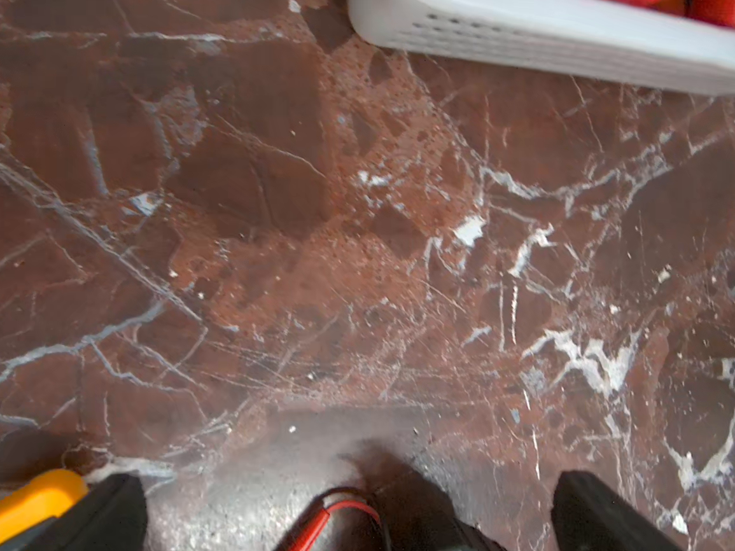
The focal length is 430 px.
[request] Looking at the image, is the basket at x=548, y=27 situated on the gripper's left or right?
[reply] Right.
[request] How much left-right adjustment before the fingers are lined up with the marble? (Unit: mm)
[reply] Left: 46 mm.
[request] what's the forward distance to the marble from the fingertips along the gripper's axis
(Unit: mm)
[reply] 125 mm.
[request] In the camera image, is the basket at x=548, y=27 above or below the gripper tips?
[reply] Above.
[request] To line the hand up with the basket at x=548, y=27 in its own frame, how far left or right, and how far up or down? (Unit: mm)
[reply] Right: 66 mm, up: 86 mm.
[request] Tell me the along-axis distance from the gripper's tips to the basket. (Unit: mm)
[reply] 96 mm.
